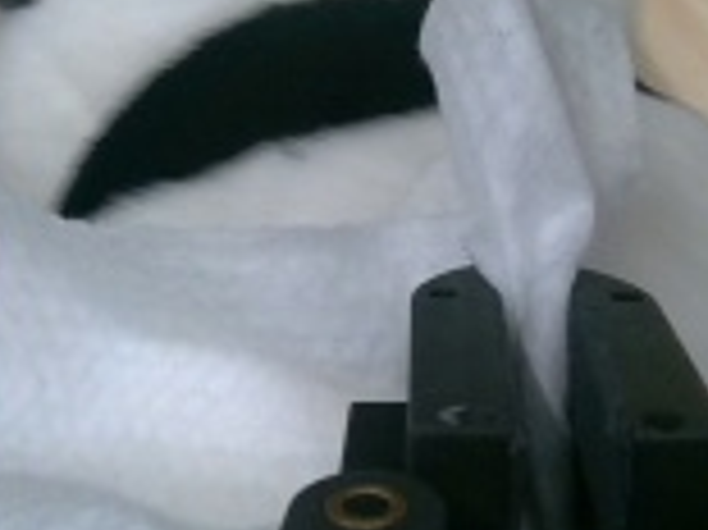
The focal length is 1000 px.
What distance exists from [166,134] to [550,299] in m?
0.086

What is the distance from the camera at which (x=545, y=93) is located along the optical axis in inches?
4.10

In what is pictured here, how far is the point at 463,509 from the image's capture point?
74 mm

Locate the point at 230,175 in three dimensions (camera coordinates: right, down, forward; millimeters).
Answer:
(-19, -14, 158)

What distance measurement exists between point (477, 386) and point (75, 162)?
111 millimetres

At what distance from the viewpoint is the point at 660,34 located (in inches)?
10.66

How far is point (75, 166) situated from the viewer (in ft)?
0.561

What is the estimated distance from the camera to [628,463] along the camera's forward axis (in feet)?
0.234

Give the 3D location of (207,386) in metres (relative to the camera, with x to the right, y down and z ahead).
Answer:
(-0.015, 0.012, 0.102)

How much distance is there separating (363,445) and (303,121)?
85 mm

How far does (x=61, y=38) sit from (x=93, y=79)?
0.012 metres

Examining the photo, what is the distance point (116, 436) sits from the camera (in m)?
0.104

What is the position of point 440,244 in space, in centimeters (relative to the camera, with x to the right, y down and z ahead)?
(1.0, -0.2, 11.1)

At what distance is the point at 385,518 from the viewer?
0.068m

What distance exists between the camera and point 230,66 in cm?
16.4

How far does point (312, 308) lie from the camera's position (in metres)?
0.107
